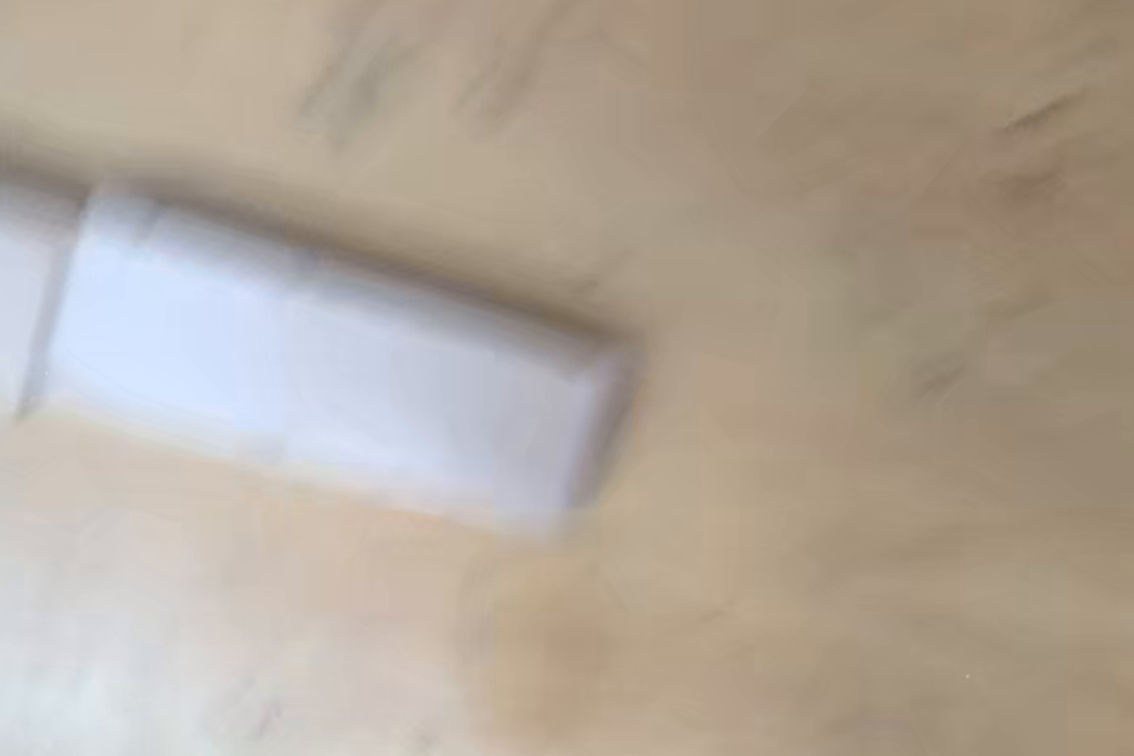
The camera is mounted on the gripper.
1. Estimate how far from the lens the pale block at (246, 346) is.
The z-distance from the camera to the pale block at (246, 346) is 177 mm.
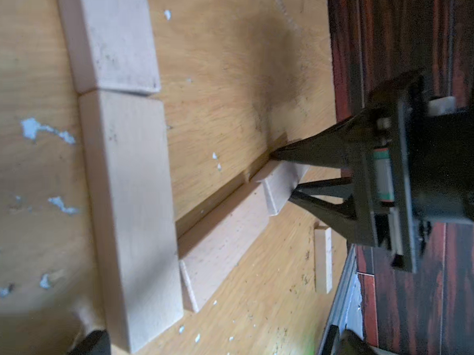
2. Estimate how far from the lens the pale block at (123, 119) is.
The z-distance from the camera to the pale block at (123, 119) is 96 mm.
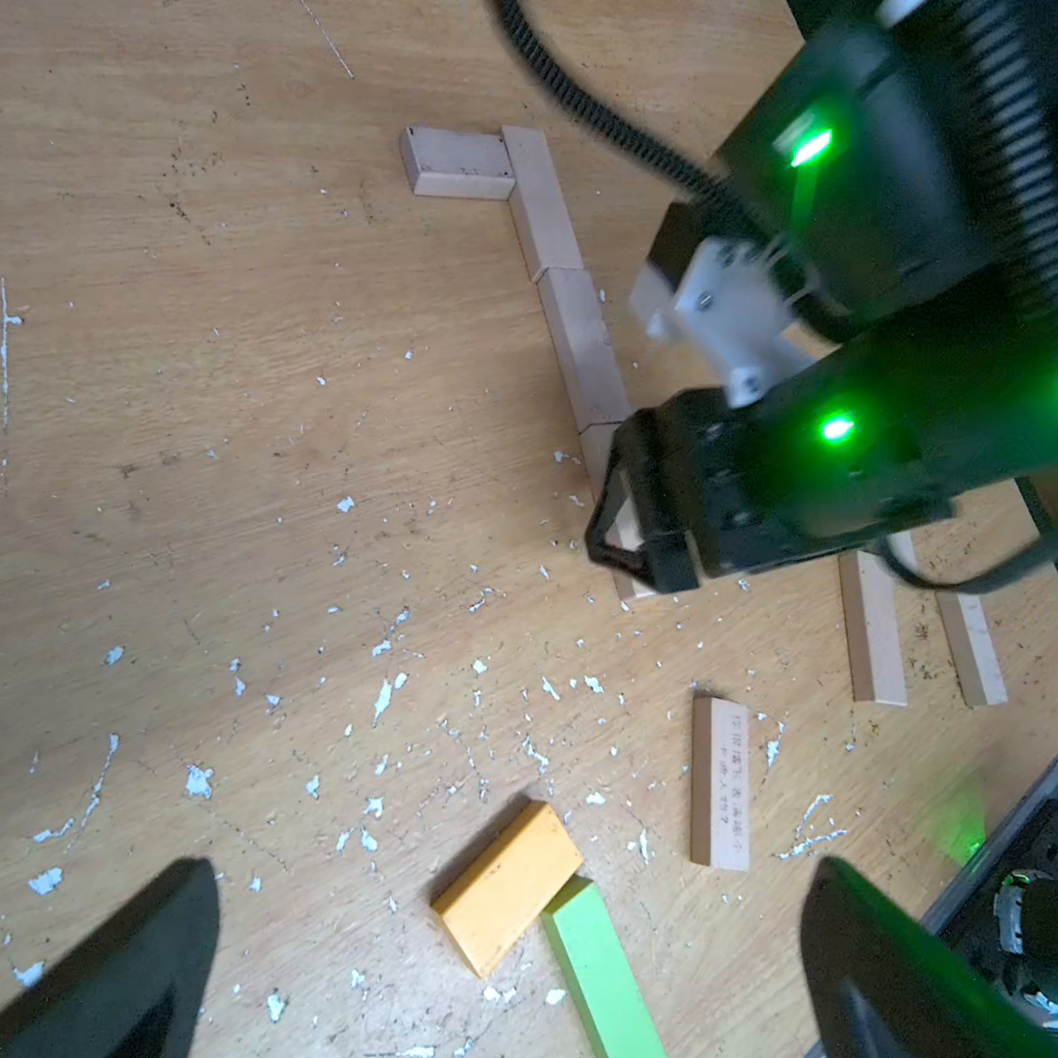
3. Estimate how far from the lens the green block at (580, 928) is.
The z-distance from the camera to the green block at (580, 928) is 254 mm.
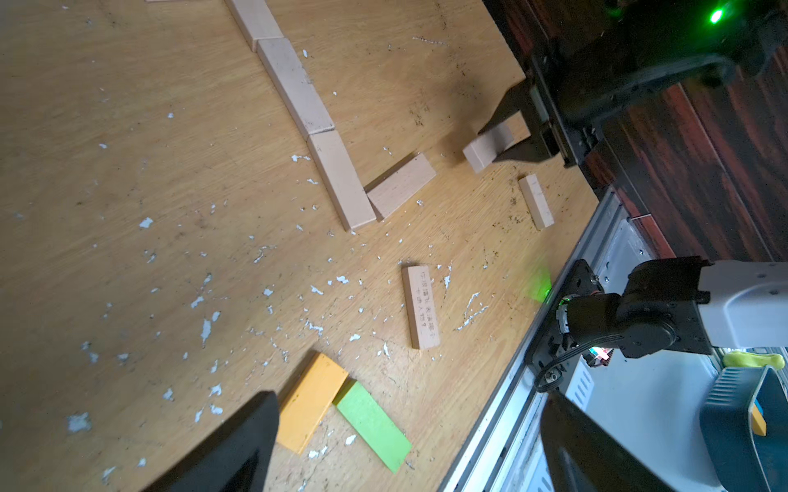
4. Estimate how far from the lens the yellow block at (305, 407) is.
The z-distance from the camera to the yellow block at (305, 407) is 205 mm.
